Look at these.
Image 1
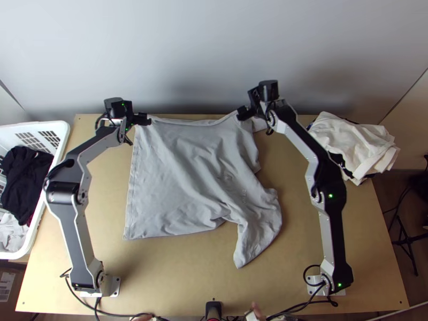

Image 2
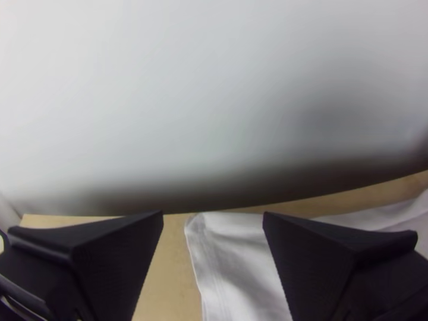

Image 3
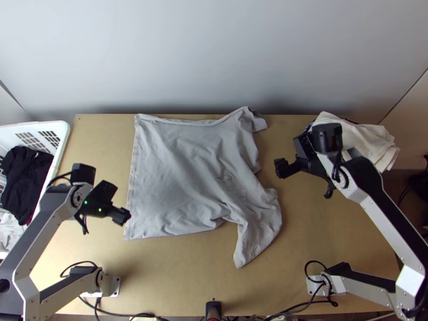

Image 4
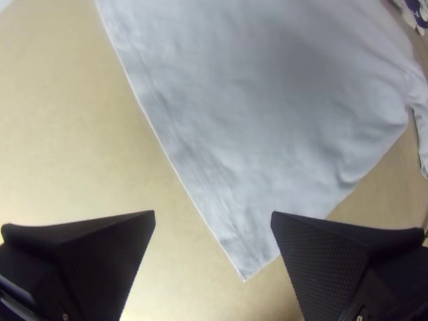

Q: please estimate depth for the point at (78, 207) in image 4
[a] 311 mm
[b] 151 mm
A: b
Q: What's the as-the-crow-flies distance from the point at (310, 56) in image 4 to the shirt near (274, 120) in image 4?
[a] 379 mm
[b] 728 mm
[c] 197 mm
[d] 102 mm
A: d
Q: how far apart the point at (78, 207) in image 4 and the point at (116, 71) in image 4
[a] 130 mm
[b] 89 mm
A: a
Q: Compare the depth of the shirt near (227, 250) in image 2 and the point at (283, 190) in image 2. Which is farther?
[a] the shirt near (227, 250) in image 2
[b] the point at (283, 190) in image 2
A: b
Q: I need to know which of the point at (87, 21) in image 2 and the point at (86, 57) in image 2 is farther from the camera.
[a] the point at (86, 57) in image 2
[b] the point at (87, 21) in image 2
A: a
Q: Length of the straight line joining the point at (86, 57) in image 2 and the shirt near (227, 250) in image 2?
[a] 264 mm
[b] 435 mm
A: a
